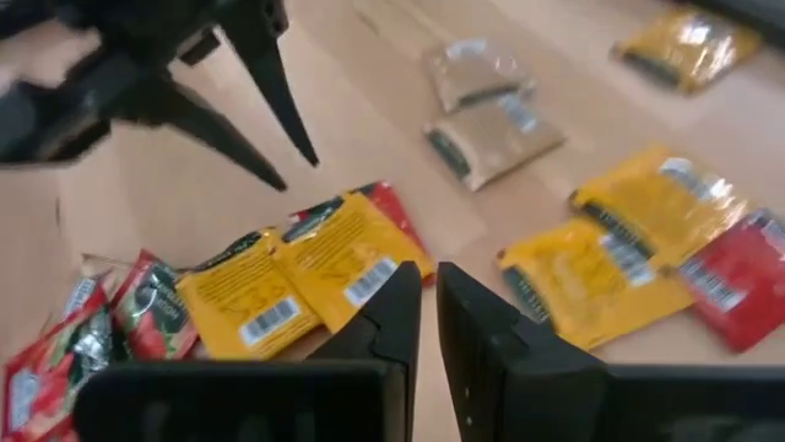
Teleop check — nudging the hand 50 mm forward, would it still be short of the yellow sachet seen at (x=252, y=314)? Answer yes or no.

yes

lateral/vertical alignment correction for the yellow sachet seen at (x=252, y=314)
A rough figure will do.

left by 85 mm and down by 67 mm

